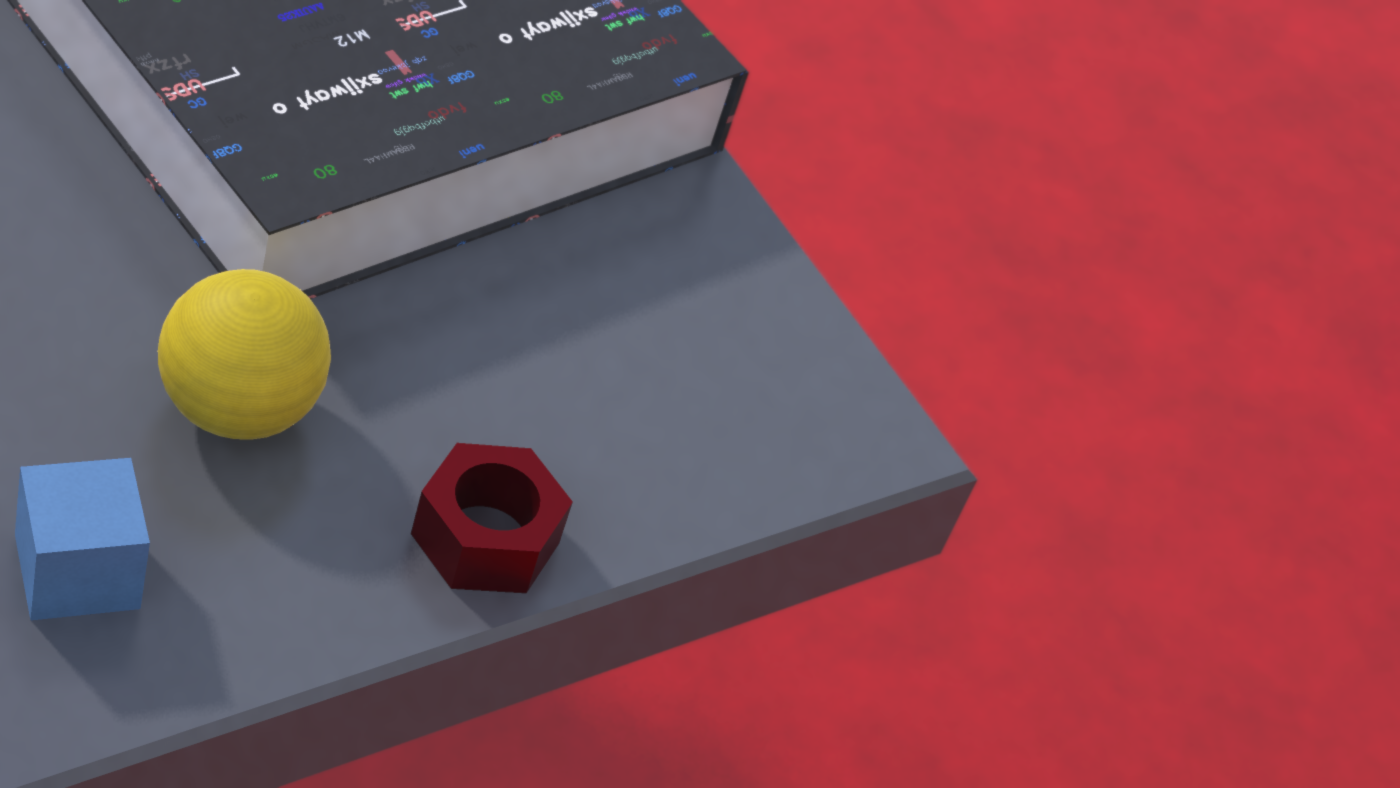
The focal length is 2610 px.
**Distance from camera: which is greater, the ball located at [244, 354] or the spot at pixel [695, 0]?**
The spot at pixel [695, 0], it's more distant.

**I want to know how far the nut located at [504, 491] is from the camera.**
The nut located at [504, 491] sits about 51.4 cm away.

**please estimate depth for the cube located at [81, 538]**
Around 46.5 cm.

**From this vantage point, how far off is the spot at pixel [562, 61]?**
Roughly 57.3 cm from the viewpoint.

